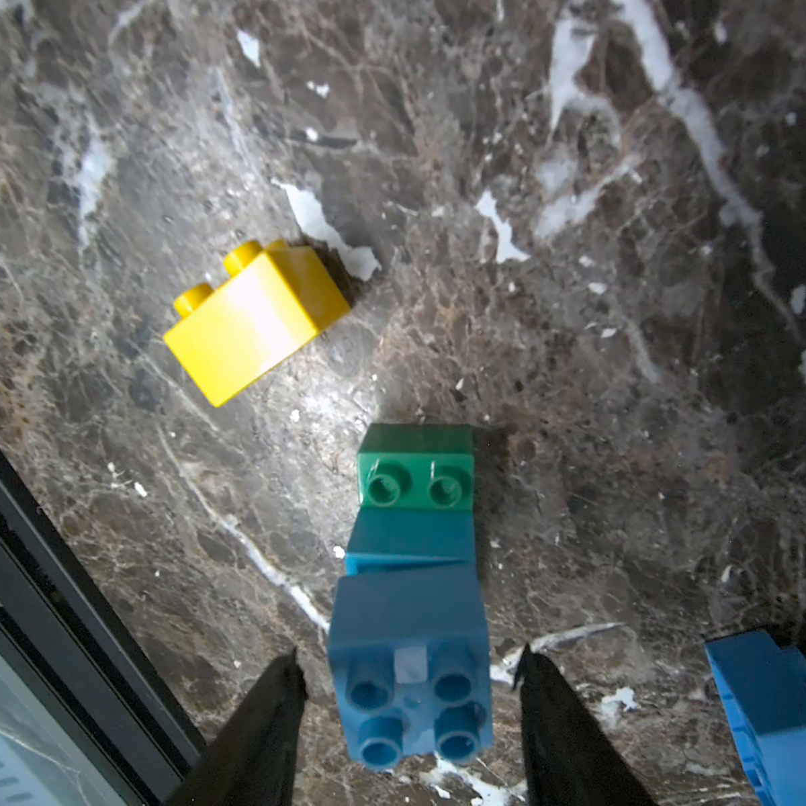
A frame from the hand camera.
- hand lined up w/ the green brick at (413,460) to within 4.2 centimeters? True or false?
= true
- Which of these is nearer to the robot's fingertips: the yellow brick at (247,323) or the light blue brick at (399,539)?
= light blue brick
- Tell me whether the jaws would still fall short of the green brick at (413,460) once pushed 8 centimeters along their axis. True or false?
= false
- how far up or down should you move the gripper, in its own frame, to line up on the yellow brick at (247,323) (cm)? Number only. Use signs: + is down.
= -6.0
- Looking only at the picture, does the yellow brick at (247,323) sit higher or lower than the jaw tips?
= higher
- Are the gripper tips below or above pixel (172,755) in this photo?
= above
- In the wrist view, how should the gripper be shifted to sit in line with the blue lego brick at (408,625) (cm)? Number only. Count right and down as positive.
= (0.0, -1.5)
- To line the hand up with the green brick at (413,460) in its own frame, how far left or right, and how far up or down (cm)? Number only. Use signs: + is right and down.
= (0.1, -2.5)
